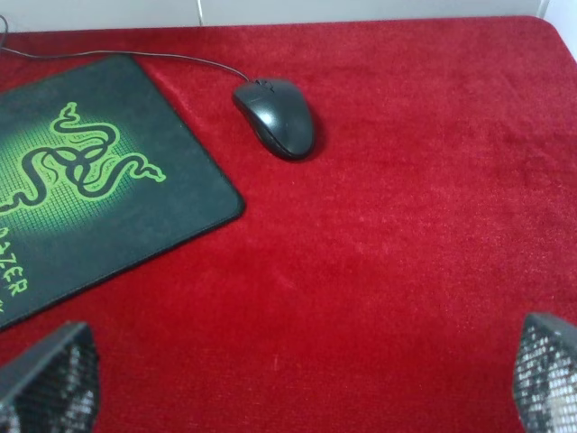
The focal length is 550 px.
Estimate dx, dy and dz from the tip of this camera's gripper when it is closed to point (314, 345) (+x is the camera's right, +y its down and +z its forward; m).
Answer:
(0.014, 0.061, 0.271)

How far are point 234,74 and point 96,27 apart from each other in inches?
7.63

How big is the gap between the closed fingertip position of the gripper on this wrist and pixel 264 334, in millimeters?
283

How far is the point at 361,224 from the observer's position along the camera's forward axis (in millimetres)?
459

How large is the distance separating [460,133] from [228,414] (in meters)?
0.34

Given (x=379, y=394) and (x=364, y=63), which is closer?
(x=379, y=394)

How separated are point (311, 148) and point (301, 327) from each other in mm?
180

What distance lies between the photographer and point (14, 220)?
0.47 metres

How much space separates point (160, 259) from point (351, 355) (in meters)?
0.17

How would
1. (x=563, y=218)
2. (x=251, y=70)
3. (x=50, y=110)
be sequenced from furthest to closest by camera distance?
(x=251, y=70) > (x=50, y=110) > (x=563, y=218)

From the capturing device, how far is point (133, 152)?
0.51 metres

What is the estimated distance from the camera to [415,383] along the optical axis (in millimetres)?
373

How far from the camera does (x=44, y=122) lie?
0.54m

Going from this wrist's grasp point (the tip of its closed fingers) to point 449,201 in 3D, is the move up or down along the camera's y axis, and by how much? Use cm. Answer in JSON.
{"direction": "up", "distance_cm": 4.3}

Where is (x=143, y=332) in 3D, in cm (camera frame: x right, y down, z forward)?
(-10.6, 8.4, 40.0)

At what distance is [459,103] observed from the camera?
21.91 inches

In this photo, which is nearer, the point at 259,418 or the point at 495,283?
the point at 259,418

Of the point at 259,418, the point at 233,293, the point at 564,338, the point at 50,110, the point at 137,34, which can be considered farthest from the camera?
the point at 137,34

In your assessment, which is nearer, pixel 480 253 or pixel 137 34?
pixel 480 253

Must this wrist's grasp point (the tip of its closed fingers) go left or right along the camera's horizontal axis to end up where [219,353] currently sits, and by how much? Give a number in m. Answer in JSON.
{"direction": "left", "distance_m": 0.052}

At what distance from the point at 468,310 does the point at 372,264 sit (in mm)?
78

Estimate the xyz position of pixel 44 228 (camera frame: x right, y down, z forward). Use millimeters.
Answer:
(-203, 10, 459)

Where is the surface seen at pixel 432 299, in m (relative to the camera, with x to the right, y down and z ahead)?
(0.106, 0.062, 0.413)

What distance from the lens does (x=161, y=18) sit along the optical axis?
2.134ft

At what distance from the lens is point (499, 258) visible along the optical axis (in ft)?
1.43

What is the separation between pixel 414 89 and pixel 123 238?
0.33 metres

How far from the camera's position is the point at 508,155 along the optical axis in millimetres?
508
